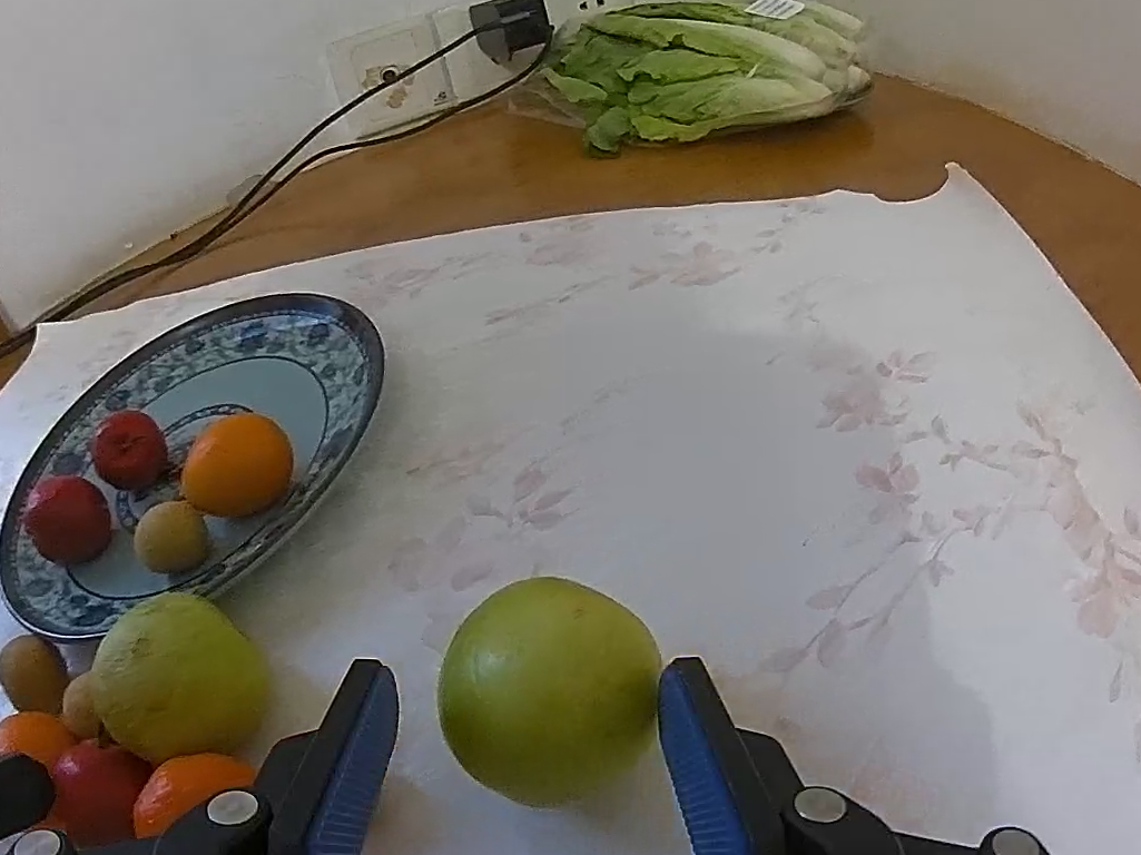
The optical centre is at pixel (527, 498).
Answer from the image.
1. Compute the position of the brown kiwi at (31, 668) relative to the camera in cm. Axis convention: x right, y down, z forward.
(-15.4, 5.1, 17.0)
